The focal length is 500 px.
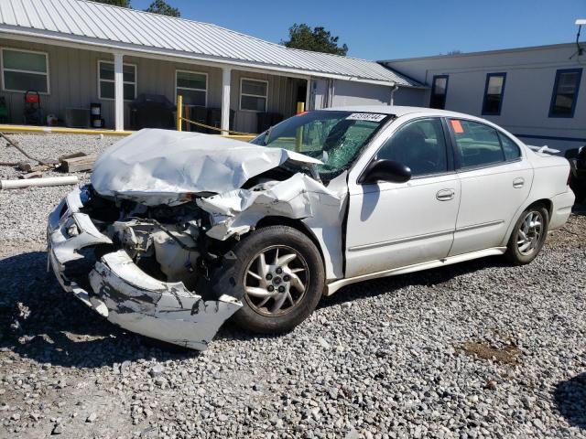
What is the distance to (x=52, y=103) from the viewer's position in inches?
643

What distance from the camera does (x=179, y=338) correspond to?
3.06 m

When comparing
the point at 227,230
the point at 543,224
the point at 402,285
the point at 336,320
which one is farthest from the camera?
the point at 543,224

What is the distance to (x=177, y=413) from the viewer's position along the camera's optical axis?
8.73 feet

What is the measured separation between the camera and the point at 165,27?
18297 mm

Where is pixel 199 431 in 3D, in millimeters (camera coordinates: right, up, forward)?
(-478, -1079, 2533)

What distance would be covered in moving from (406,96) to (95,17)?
43.6 ft

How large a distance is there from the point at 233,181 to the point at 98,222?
108 cm

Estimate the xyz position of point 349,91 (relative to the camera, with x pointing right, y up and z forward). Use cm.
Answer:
(240, 549, 2125)

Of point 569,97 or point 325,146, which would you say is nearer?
point 325,146

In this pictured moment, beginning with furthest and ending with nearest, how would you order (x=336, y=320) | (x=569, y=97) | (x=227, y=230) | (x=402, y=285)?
(x=569, y=97) > (x=402, y=285) > (x=336, y=320) > (x=227, y=230)

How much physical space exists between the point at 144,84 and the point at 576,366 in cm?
1717

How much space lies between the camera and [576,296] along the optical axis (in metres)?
4.72

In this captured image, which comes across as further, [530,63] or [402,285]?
[530,63]

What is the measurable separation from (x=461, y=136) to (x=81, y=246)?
341 centimetres

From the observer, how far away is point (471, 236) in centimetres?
467

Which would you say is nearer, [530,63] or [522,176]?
[522,176]

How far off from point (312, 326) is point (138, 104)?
1481cm

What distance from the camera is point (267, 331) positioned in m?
3.49

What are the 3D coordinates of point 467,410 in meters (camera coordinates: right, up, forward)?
(1.00, -1.09, 2.85)

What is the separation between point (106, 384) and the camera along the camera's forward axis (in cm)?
287

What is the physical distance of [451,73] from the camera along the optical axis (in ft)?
69.5

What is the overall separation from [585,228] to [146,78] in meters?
15.0
